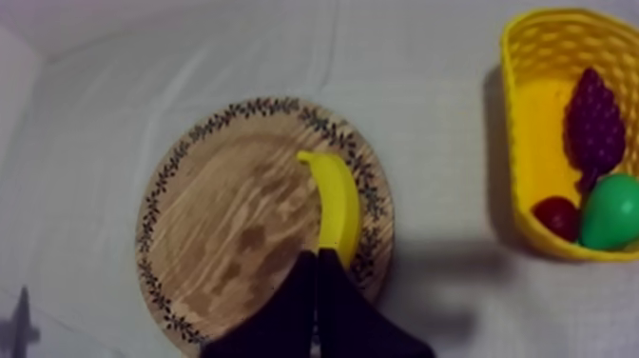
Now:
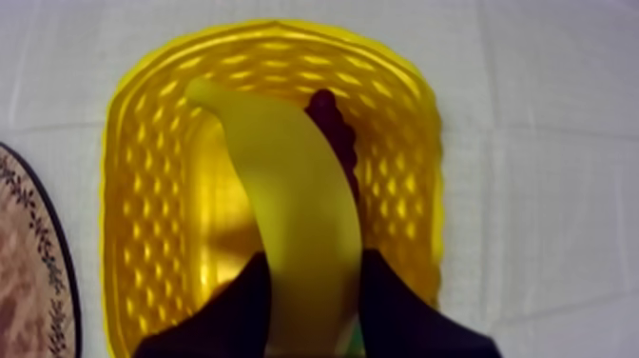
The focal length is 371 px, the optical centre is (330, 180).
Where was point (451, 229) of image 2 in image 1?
out of view
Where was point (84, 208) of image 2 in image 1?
[407, 151]
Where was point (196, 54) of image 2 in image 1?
[537, 23]
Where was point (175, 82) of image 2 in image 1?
[519, 42]
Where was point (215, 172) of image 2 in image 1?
[525, 123]
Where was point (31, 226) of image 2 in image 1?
[349, 163]
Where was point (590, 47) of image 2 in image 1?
out of view
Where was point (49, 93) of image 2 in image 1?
[359, 67]
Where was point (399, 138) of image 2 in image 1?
out of view
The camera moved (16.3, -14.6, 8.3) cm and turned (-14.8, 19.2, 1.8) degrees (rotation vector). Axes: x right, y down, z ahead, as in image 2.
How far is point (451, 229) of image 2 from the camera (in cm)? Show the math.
In image 1: out of view, so can't triangulate
Estimated depth ≈ 28.3 cm
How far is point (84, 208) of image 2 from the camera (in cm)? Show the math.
In image 1: (407, 151)
Lens distortion: too large to triangulate
Estimated depth ≈ 26.3 cm
